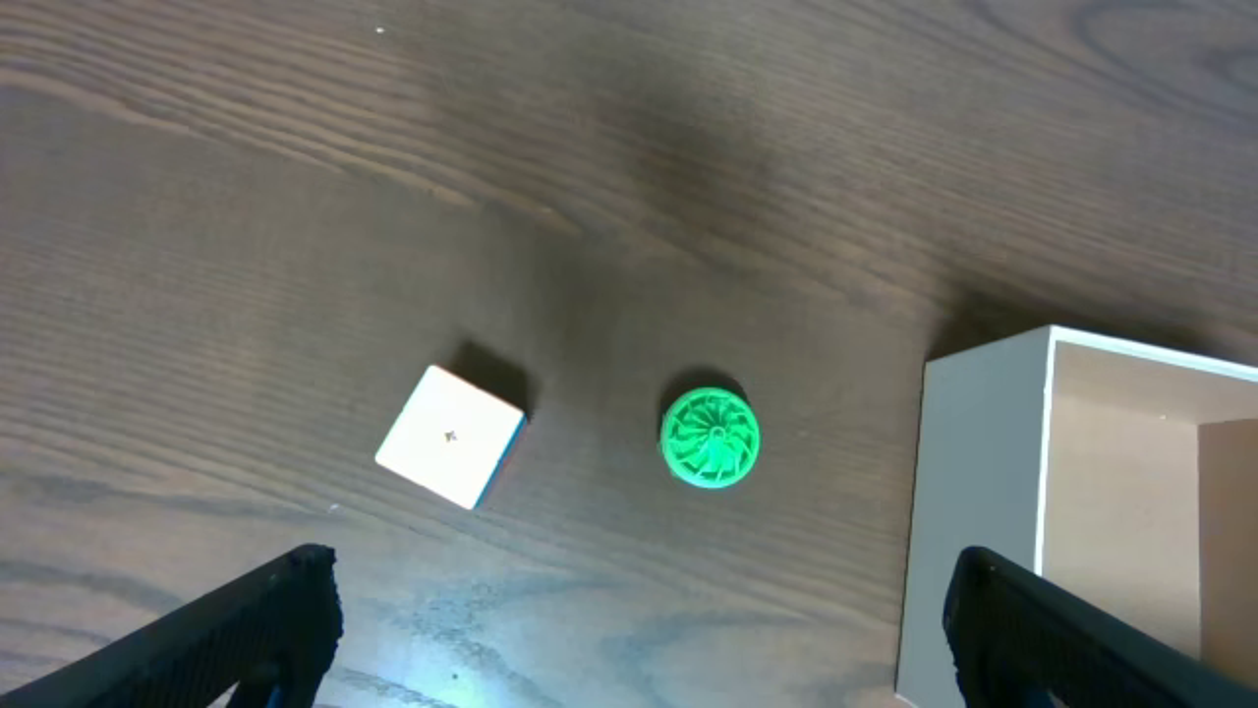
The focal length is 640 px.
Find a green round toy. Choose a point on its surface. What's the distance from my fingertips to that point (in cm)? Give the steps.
Where the fingertips would meet: at (626, 580), depth ~ 9.5 cm
Green round toy: at (710, 431), depth ~ 32.9 cm
Ahead = object depth - fingertip depth = 32.9 - 9.5 = 23.4 cm
Right of the fingertips ~ 4.1 cm
Down from the fingertips ~ 0.6 cm
Total distance = sqrt(ahead**2 + right**2 + down**2) = sqrt(23.4**2 + 4.1**2 + 0.6**2) = 23.8 cm
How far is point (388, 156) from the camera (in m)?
0.36
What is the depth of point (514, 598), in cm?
32.8
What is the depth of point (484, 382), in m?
0.35
